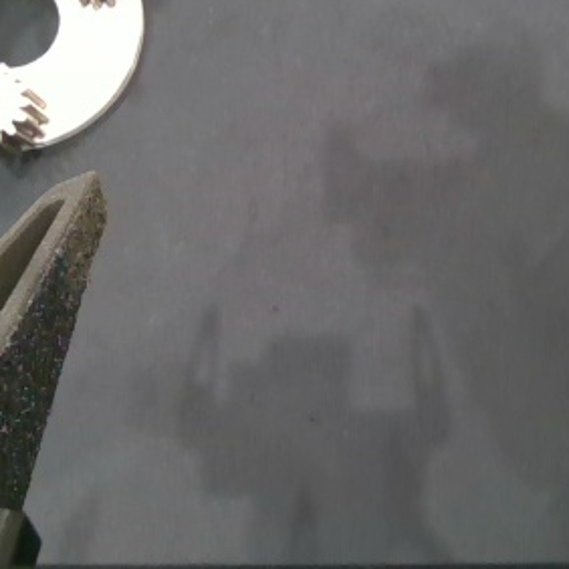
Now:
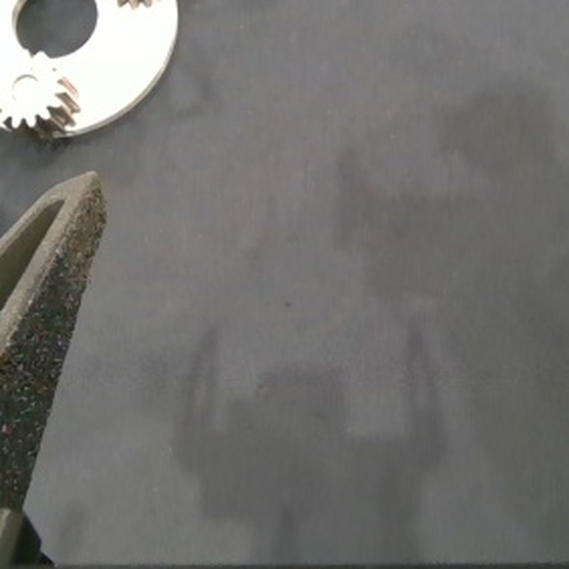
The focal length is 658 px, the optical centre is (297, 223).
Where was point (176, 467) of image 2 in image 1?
[172, 481]
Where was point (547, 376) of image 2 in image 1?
[543, 366]
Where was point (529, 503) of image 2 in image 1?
[530, 495]
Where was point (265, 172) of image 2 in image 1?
[244, 174]
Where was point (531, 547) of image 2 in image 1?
[534, 539]
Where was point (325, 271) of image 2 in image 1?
[312, 272]
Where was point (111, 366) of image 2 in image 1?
[99, 383]
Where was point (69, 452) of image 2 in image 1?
[62, 473]
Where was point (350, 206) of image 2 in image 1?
[333, 204]
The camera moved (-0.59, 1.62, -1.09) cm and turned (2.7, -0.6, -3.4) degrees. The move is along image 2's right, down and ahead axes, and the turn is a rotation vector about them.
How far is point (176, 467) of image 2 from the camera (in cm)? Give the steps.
Match in image 1: (172, 481)
Lens distortion: small
Without the rotation = (172, 481) rotated by (-2.7, 0.6, 3.4) degrees = (160, 509)
Shift in y = 509 - 467 = 42 px
Pixels from centre = 509 - 223 = 286 px
Depth = (focal length × move down - pixels from centre × move ahead) / shift = (658 × 1.62 - 286 × (-1.09)) / 42 = (1065.96 - (-311.74)) / 42 = 1377.7 / 42 = 32.8 cm
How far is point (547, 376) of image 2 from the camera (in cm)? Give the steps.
Match in image 1: (543, 366)
Lens distortion: small
Without the rotation = (543, 366) rotated by (-2.7, 0.6, 3.4) degrees = (544, 414)
Shift in y = 414 - 376 = 38 px
Pixels from centre = 414 - 223 = 191 px
Depth = (focal length × move down - pixels from centre × move ahead) / shift = (658 × 1.62 - 191 × (-1.09)) / 38 = (1065.96 - (-208.19)) / 38 = 1274.15 / 38 = 33.5 cm
